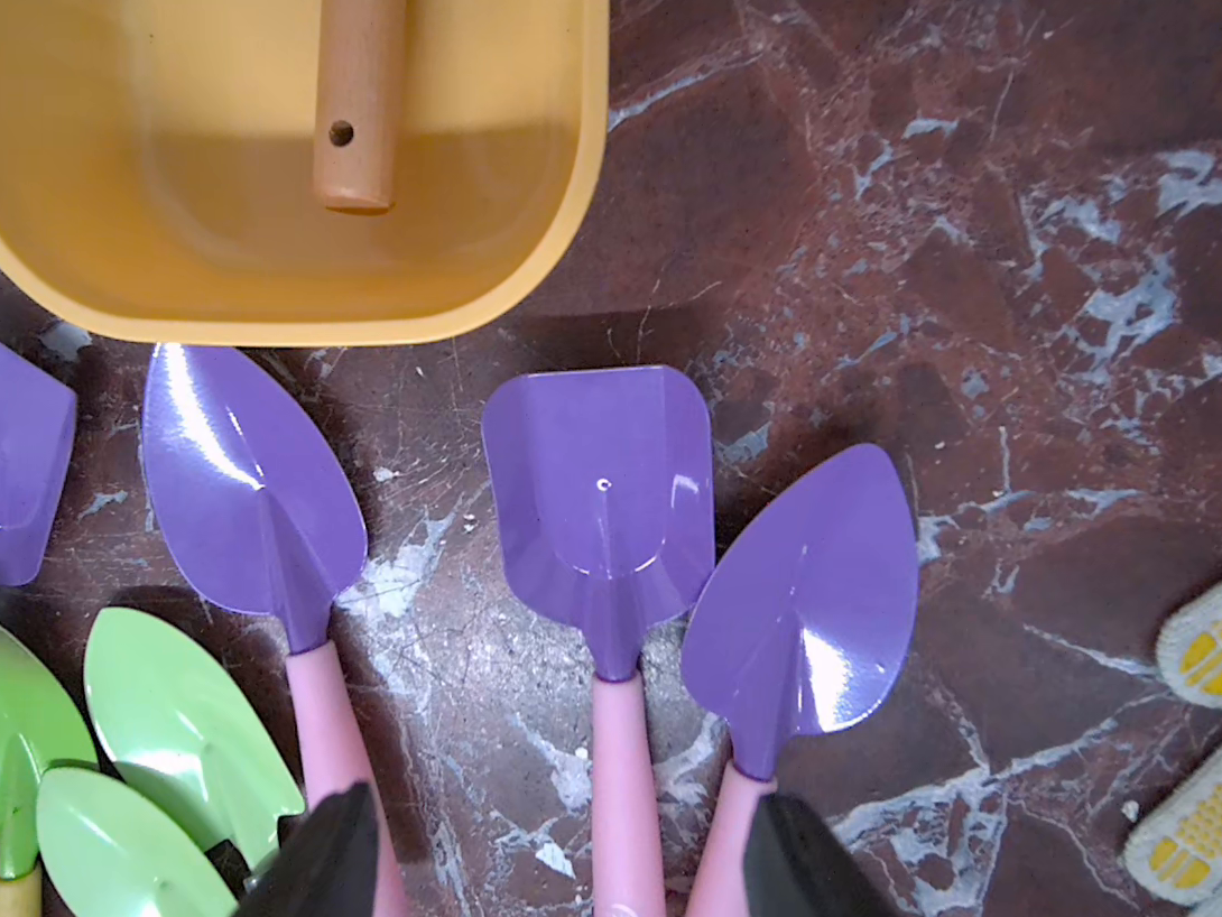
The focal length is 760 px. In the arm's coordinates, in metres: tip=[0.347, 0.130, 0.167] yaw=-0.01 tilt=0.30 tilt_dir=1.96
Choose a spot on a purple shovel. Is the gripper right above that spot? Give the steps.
Purple shovel: at (600, 457)
Spot straight below the gripper: (617, 476)
Offset right in the picture ~ -0.005 m
Offset up in the picture ~ 0.005 m
Picture right, in the arm's axes = (cos(yaw), sin(yaw)) = (cos(-0.01), sin(-0.01)) = (1.000, -0.010)
Picture up, in the arm's axes = (-sin(yaw), cos(yaw)) = (0.010, 1.000)
Move = offset right * picture right + offset up * picture up = -0.005 * (1.000, -0.010) + 0.005 * (0.010, 1.000) = (-0.005, 0.005) m
Goal = tip + move = (0.347, 0.130) + (-0.005, 0.005) = (0.342, 0.135) m
Length of the move = sqrt((-0.005)**2 + 0.005**2) = 0.007 m
Lined up (within 0.02 m)? 0.007 < 0.02, so yes
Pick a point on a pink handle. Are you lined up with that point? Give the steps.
Pink handle: at (622, 785)
Spot straight below the gripper: (617, 476)
Offset right in the picture ~ 0.005 m
Offset up in the picture ~ -0.100 m
Picture right, in the arm's axes = (cos(yaw), sin(yaw)) = (cos(-0.01), sin(-0.01)) = (1.000, -0.010)
Picture up, in the arm's axes = (-sin(yaw), cos(yaw)) = (0.010, 1.000)
Move = offset right * picture right + offset up * picture up = 0.005 * (1.000, -0.010) + (-0.100) * (0.010, 1.000) = (0.004, -0.100) m
Goal = tip + move = (0.347, 0.130) + (0.004, -0.100) = (0.351, 0.030) m
Length of the move = sqrt(0.004**2 + (-0.100)**2) = 0.100 m
Lined up (within 0.02 m)? 0.100 >= 0.02, so no
